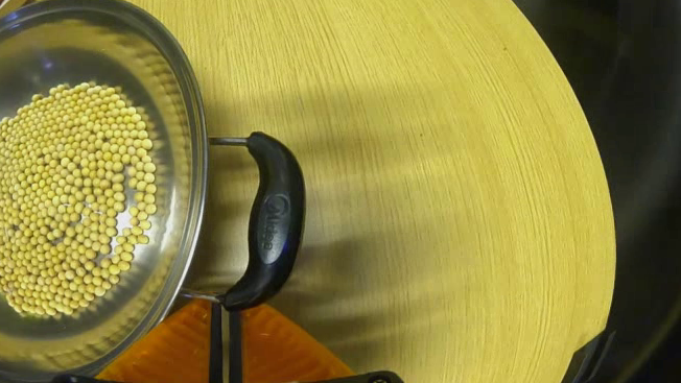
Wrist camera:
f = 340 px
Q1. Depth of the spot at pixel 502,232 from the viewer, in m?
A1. About 0.219 m

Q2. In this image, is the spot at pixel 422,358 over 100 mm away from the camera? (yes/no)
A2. Yes

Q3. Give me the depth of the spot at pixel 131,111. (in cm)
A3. About 17.8 cm

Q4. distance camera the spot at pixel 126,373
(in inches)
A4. About 2.8 in

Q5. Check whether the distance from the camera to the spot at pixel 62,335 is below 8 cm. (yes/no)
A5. No

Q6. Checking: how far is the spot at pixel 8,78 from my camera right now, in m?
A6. About 0.149 m

